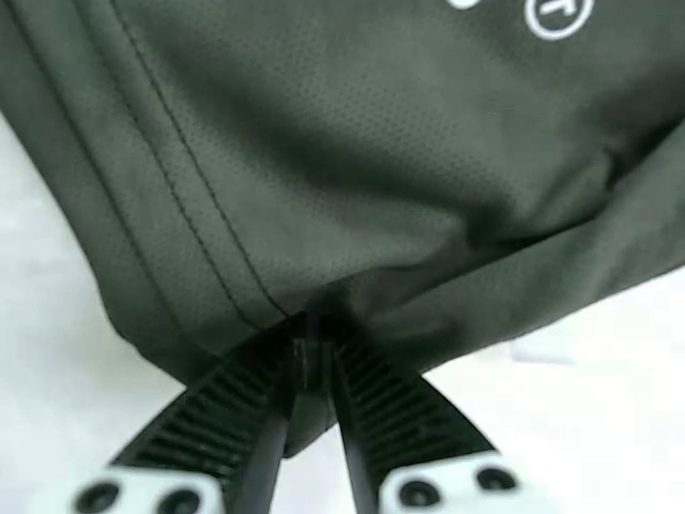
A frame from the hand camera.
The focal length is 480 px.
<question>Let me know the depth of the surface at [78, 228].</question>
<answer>0.110 m</answer>
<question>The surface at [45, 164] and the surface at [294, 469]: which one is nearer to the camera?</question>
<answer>the surface at [45, 164]</answer>
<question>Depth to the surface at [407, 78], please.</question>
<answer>0.095 m</answer>
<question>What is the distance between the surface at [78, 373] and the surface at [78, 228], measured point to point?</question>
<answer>0.040 m</answer>
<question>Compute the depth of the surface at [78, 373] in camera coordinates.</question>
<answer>0.125 m</answer>
